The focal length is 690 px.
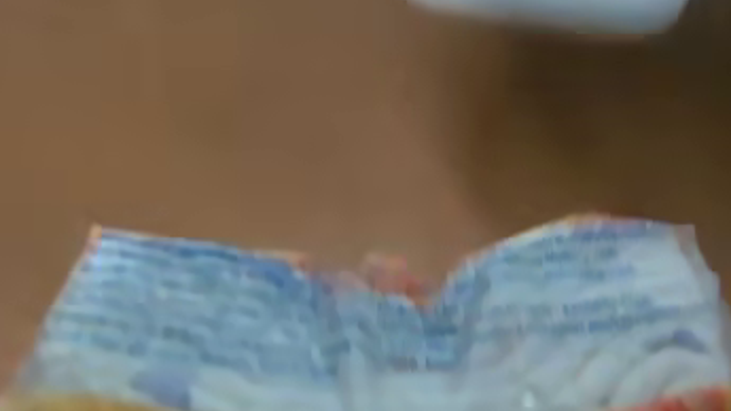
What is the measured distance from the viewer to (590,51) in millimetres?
215

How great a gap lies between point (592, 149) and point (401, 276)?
7.1 cm

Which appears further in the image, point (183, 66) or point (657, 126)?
point (183, 66)

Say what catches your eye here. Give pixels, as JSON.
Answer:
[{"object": "orange snack packet", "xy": [384, 365]}]

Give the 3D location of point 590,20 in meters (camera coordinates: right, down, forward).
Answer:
(0.070, -0.058, 0.211)

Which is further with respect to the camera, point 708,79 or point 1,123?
point 1,123

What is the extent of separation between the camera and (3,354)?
237 mm

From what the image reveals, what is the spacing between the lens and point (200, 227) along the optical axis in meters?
0.230

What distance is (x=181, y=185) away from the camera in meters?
0.233

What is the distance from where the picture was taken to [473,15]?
22.3cm

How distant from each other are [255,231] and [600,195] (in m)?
0.110

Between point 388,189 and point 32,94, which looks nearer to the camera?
point 388,189

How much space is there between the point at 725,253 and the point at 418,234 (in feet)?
0.297

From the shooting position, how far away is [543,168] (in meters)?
0.214

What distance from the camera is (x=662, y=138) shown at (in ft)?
0.686

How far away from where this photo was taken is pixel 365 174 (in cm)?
22.3

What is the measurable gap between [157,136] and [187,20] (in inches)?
1.69

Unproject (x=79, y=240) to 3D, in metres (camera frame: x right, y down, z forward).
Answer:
(-0.098, 0.012, 0.237)
